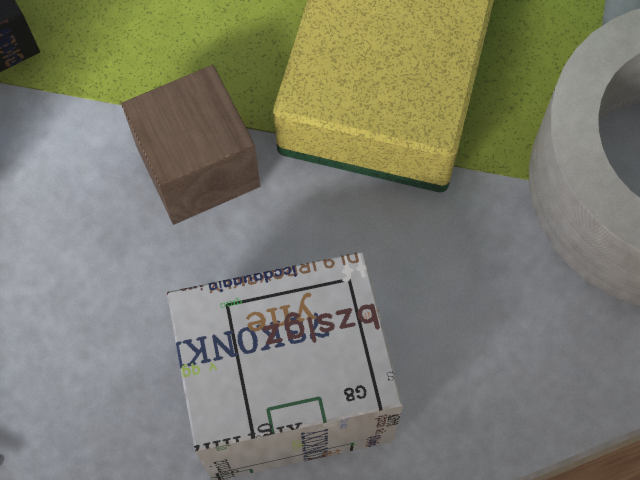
Is the point at (166, 51) nearer the camera than the box at (285, 366), or is it the reverse?
box at (285, 366)
Is the point at (137, 43) nearer the camera than the point at (261, 452), or is it the reverse?
point at (261, 452)
I want to know how far the cube at (193, 143) is from the camera. In centimetres, please.
41.4
Estimate how far from the lens the point at (5, 172) is. In centimetres, please.
45.5
Let me know the depth of the point at (382, 172). In centimetres, please.
44.6
